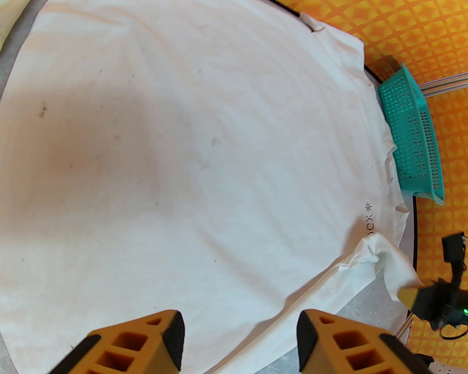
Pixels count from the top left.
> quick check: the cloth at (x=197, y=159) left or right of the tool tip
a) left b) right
a
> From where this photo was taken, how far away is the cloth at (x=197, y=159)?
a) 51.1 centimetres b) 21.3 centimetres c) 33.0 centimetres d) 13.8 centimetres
b
